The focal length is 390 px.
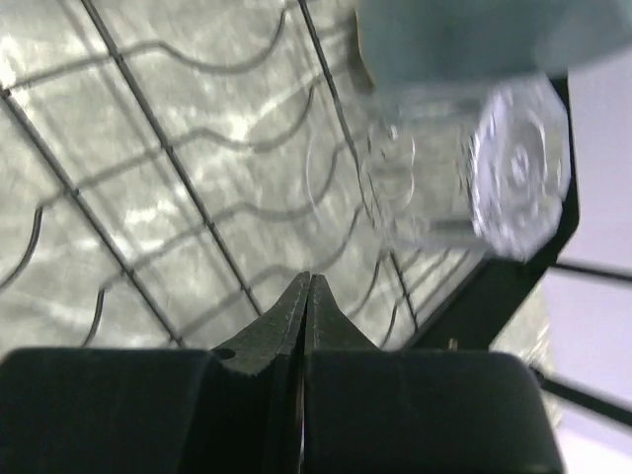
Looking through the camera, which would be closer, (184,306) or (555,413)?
(184,306)

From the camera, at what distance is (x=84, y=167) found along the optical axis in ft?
0.511

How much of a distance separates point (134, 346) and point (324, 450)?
0.574 feet

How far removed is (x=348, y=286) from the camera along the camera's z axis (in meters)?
0.251

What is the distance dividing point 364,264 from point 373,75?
0.116 m

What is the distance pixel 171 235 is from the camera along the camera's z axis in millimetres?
180

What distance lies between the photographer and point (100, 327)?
166mm

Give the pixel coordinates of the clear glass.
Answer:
(474, 168)

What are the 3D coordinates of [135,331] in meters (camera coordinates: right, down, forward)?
(-0.085, 0.044, 0.175)

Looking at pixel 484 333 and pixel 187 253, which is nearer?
pixel 187 253

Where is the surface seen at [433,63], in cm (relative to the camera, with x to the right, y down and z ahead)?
(5.5, -8.6, 19.4)

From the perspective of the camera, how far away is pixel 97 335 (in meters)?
0.166

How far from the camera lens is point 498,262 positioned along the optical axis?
11.73 inches

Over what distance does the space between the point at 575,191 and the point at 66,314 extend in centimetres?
32.5

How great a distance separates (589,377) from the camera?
46.0cm

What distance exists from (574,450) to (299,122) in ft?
1.897

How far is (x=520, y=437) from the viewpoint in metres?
0.029

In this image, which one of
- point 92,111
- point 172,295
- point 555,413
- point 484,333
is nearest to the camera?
point 92,111
